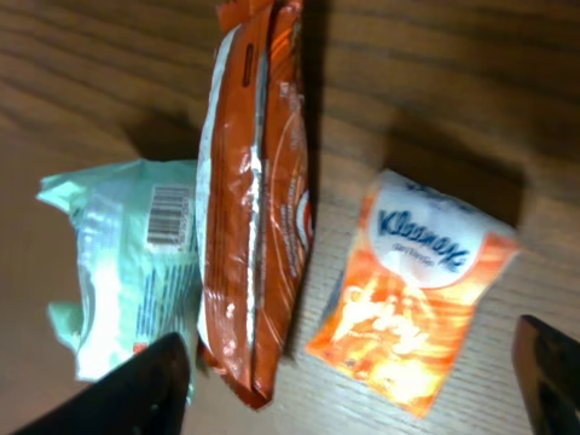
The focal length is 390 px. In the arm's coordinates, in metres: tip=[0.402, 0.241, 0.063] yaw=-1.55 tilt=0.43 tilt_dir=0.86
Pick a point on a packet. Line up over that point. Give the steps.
Packet: at (433, 249)
Going straight down, the gripper lands at: (376, 306)
Error right in the image ≈ 0.017 m
Error up in the image ≈ 0.021 m
Image right, in the arm's axes = (cos(yaw), sin(yaw)) = (cos(-1.55), sin(-1.55)) = (0.021, -1.000)
Image up, in the arm's axes = (-sin(yaw), cos(yaw)) = (1.000, 0.021)
Move = error right × image right + error up × image up = 0.017 × (0.021, -1.000) + 0.021 × (1.000, 0.021) = (0.021, -0.017) m
New position = tip + move = (0.402, 0.241) + (0.021, -0.017) = (0.423, 0.224) m
Distance to move = √(0.021² + (-0.017)²) = 0.027 m
Lined up before the move (within 0.02 m)? 0.027 ≥ 0.02, so no
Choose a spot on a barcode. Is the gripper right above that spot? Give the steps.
Barcode: at (169, 204)
Going straight down, the gripper lands at: (376, 306)
Error right in the image ≈ -0.084 m
Error up in the image ≈ 0.031 m
Image right, in the arm's axes = (cos(yaw), sin(yaw)) = (cos(-1.55), sin(-1.55)) = (0.021, -1.000)
Image up, in the arm's axes = (-sin(yaw), cos(yaw)) = (1.000, 0.021)
Move = error right × image right + error up × image up = -0.084 × (0.021, -1.000) + 0.031 × (1.000, 0.021) = (0.029, 0.085) m
New position = tip + move = (0.402, 0.241) + (0.029, 0.085) = (0.431, 0.326) m
Distance to move = √(0.029² + 0.085²) = 0.090 m
Lined up (within 0.02 m)? 0.090 ≥ 0.02, so no
